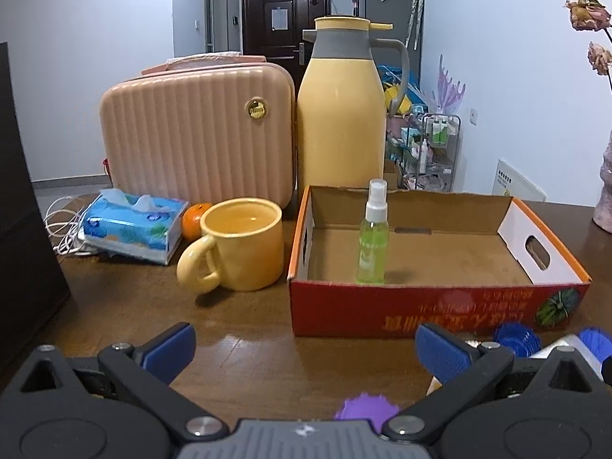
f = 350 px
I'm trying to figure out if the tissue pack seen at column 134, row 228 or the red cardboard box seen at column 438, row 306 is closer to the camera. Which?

red cardboard box

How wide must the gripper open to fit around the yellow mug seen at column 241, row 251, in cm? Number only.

10.9

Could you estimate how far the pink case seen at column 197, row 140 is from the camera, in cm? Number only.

46.8

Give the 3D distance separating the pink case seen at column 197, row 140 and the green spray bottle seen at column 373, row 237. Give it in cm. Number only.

29.0

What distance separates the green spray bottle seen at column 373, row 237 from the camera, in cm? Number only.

35.5

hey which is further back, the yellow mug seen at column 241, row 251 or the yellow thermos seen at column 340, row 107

yellow thermos

